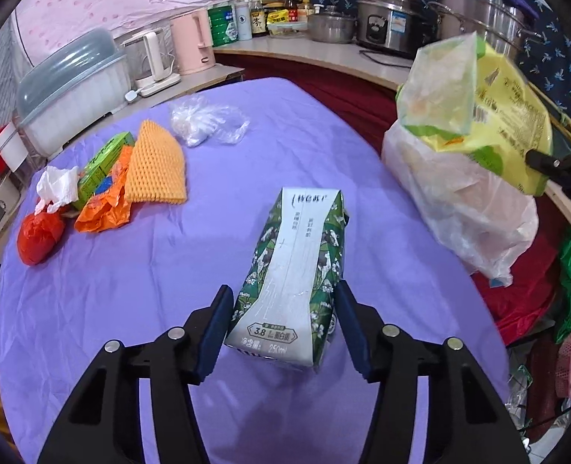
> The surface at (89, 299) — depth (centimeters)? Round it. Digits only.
16
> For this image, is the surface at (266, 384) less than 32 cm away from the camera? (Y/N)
Y.
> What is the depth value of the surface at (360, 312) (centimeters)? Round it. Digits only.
9
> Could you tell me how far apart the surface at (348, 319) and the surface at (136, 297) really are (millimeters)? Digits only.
171
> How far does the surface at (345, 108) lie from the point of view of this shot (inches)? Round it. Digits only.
22
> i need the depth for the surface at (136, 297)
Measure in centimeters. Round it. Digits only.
16
